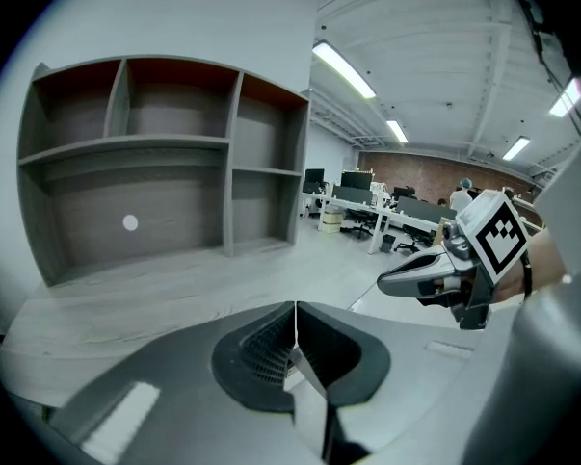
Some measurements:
depth at the spot at pixel [385, 140] (metres)	3.51
the spot at pixel [363, 150] z distance from camera (metres)	4.45
the spot at pixel [323, 225] depth (metres)	3.18
depth order the spot at pixel [319, 194] vs the spot at pixel [421, 261] - farther	spot at pixel [319, 194]
camera-to-spot at pixel [219, 104] distance (metres)	0.35
the spot at pixel [414, 187] ↔ the spot at pixel [421, 261] distance (metres)	5.14
